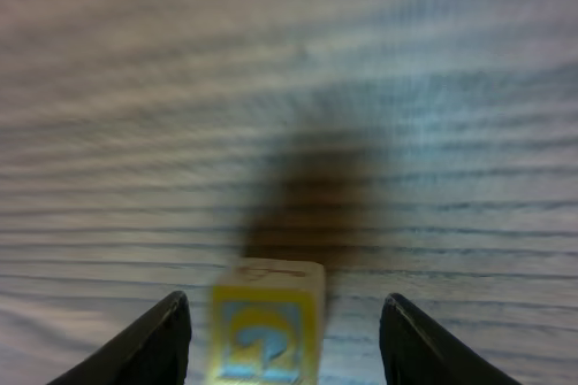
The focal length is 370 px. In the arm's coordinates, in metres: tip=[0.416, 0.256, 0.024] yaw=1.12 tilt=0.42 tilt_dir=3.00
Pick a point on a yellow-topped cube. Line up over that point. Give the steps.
Yellow-topped cube: at (270, 292)
Where the gripper would land: (283, 311)
Gap right in the image ≈ -0.003 m
Gap up in the image ≈ 0.004 m
Image right, in the arm's axes = (cos(yaw), sin(yaw)) = (cos(1.12), sin(1.12)) = (0.436, 0.900)
Image up, in the arm's axes = (-sin(yaw), cos(yaw)) = (-0.900, 0.436)
Move = gap right · image right + gap up · image up = -0.003 · (0.436, 0.900) + 0.004 · (-0.900, 0.436) = (-0.005, -0.001) m
New position = tip + move = (0.416, 0.256) + (-0.005, -0.001) = (0.411, 0.255) m
Distance to move = √((-0.005)² + (-0.001)²) = 0.005 m
Lined up already (within 0.02 m)? 0.005 < 0.02, so yes
